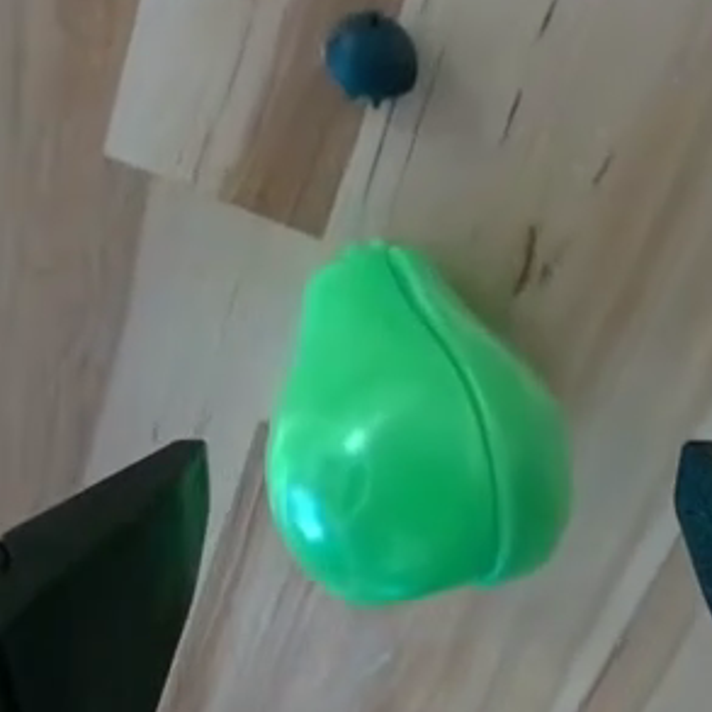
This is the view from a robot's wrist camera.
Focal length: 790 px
What distance is there between the tiny dark berry at (x=370, y=59) and the green pear at (x=414, y=436) (cm)?
~6.1 cm

How far does the green pear at (x=414, y=436) lie from the point of view of this shot (cm)?
~11.5 cm

Planning a pinch grasp on the tiny dark berry at (x=370, y=59): how wide is it (cm)?
~1.6 cm

